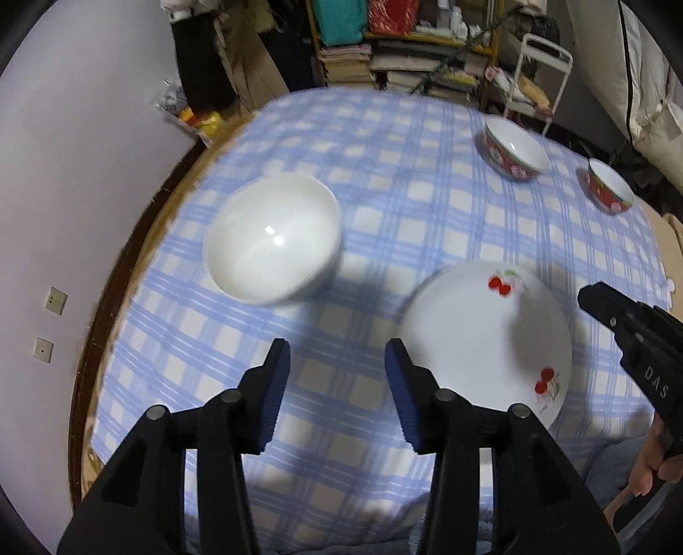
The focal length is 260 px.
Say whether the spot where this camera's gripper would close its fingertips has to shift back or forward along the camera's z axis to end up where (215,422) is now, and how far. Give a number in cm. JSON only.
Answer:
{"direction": "back", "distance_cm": 6.9}

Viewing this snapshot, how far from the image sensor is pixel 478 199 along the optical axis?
282 millimetres

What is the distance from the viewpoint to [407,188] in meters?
0.299

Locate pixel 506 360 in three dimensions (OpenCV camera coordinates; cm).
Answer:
(16.6, 8.1, 21.1)

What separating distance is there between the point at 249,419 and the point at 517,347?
0.254 metres

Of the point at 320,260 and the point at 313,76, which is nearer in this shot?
the point at 320,260

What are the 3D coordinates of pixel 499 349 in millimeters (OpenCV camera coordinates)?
(158, 70, 217)

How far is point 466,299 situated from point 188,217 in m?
0.384

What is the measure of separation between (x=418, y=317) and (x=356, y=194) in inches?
6.45

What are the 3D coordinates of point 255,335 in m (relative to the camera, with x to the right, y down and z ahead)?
(-0.083, 0.058, 0.254)

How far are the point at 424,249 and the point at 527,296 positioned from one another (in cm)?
12.4

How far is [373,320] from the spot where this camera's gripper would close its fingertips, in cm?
12.4

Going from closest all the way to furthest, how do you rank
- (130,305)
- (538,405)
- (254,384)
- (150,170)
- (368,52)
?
(254,384), (538,405), (130,305), (368,52), (150,170)

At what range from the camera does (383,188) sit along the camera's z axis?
302 mm

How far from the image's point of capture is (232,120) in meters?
0.888

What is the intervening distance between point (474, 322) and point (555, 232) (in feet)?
0.615

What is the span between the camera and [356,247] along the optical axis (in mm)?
280

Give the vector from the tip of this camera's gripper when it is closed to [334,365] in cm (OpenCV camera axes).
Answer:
(-0.3, 4.6, 10.6)

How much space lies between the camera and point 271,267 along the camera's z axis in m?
0.280

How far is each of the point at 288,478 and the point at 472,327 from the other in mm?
229

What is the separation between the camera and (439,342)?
0.228m

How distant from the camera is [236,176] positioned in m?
0.362

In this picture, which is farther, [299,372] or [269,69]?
[269,69]

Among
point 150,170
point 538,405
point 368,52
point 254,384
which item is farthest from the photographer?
point 150,170

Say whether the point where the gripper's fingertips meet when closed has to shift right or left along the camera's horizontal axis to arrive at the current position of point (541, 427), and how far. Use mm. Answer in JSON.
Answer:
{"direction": "right", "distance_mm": 62}

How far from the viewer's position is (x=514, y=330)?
0.220 metres

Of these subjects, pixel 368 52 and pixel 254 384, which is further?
pixel 368 52
